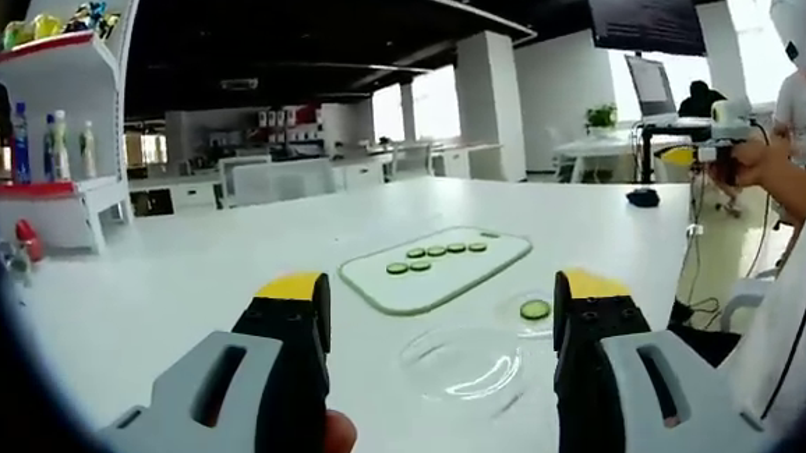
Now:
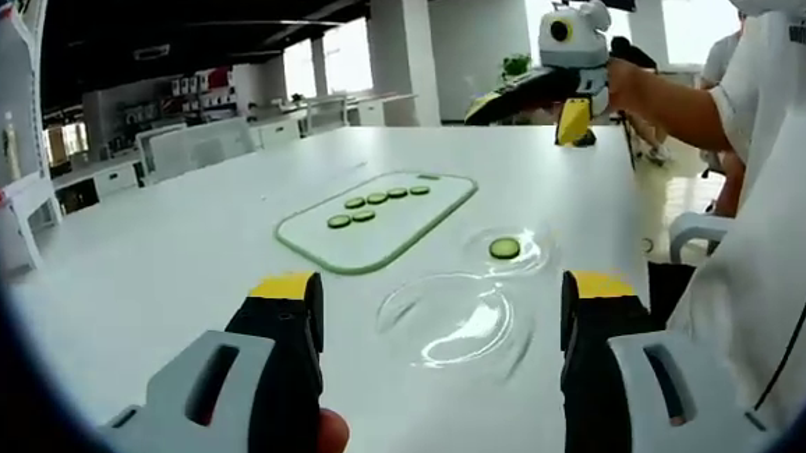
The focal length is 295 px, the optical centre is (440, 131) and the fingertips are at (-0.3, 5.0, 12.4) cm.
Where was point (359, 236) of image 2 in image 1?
[411, 283]
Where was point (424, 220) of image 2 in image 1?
[474, 275]
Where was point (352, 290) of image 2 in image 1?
[392, 328]
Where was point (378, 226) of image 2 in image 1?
[431, 276]
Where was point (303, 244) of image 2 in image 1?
[361, 284]
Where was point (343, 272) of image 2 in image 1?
[390, 313]
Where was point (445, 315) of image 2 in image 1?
[466, 360]
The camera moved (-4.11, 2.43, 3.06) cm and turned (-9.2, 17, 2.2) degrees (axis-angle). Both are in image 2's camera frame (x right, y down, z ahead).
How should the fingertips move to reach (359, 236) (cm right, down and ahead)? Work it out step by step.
Same point in image 1: (411, 283)
Lens distortion: too large to triangulate
Estimated depth ≈ 32.8 cm
Right of the camera ≈ -9.7 cm
Down from the camera ≈ 12.6 cm
Offset = (right, down, depth) − fingertips = (-9.7, 12.6, 32.8) − (-0.3, 5.0, 12.4) = (-9.4, 7.6, 20.4) cm
Would the fingertips close on that exact spot? no
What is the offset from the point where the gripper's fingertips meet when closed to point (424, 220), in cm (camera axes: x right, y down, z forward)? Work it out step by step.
Same point in image 1: (474, 275)
Lens distortion: too large to triangulate
Estimated depth ≈ 35.7 cm
Right of the camera ≈ -2.0 cm
Down from the camera ≈ 11.2 cm
Offset = (right, down, depth) − fingertips = (-2.0, 11.2, 35.7) − (-0.3, 5.0, 12.4) = (-1.7, 6.2, 23.3) cm
Would the fingertips close on that exact spot? no
